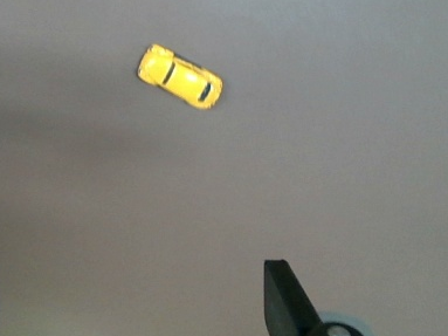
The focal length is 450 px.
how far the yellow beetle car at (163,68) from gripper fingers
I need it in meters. 0.391m
